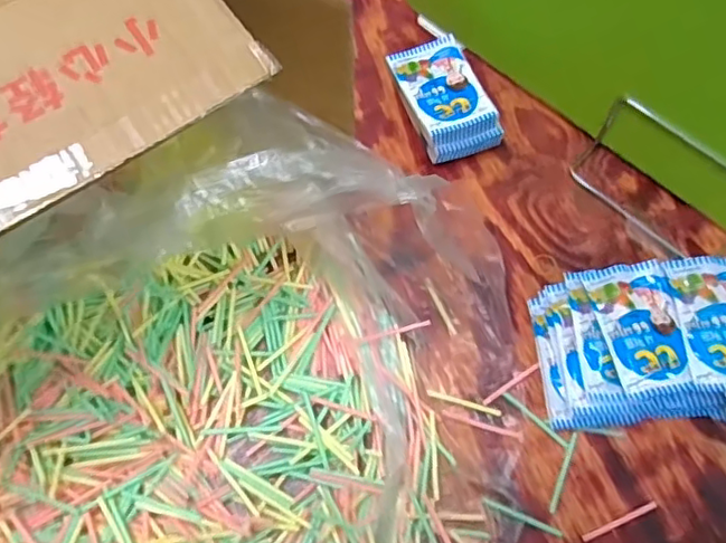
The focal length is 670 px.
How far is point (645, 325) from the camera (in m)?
0.498
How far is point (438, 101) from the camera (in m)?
0.608
